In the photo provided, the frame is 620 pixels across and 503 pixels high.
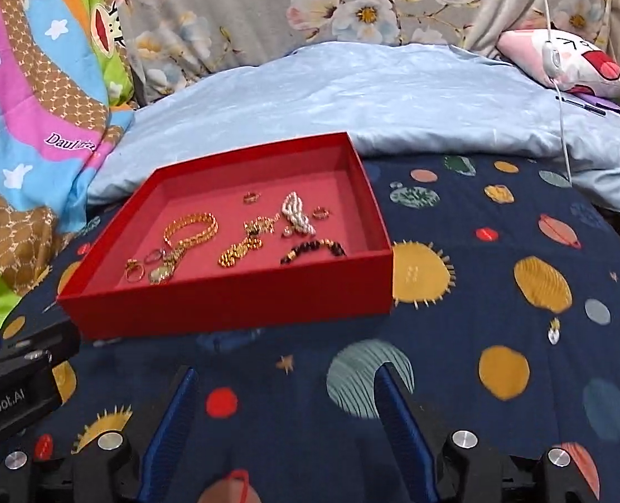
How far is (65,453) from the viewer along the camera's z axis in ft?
0.502

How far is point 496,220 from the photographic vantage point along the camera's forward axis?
289mm

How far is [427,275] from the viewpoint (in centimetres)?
24.3

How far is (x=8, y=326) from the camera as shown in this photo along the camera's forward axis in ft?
0.888

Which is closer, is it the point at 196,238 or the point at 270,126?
the point at 196,238

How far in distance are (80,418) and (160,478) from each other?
172 millimetres

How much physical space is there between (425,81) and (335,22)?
476 millimetres

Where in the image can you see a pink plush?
[569, 60]

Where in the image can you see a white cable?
(563,136)

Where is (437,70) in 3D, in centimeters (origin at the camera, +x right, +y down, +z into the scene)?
(35.3, -50.0, 80.7)

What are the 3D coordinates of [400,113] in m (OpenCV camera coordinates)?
(0.137, -0.210, 0.480)

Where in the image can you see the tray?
(228, 302)

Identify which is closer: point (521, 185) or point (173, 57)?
point (521, 185)

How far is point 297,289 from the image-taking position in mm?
201

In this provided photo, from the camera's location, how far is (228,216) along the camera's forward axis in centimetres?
35.8

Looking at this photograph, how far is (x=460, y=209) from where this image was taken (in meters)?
0.309

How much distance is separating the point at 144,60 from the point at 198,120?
0.652m

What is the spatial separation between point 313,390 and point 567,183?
0.408 m

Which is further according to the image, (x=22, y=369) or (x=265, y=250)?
(x=265, y=250)

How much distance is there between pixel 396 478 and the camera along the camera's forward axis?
134mm
